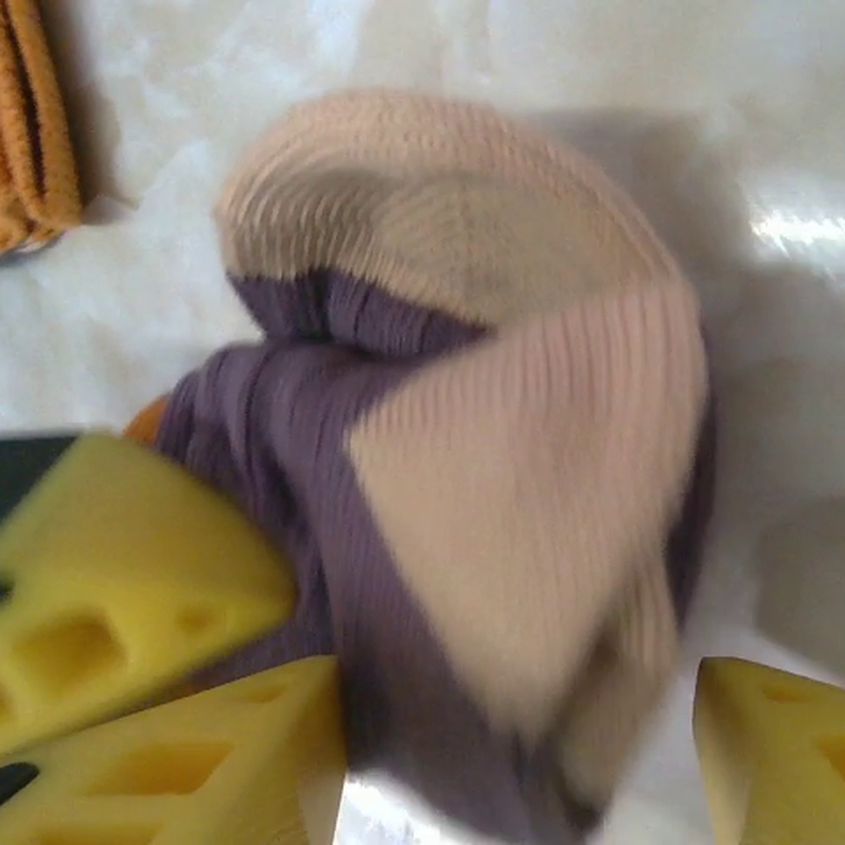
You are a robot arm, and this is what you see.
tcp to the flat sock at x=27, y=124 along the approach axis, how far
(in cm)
10.1 cm.
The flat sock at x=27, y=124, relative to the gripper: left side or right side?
Left.
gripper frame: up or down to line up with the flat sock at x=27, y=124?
Up.
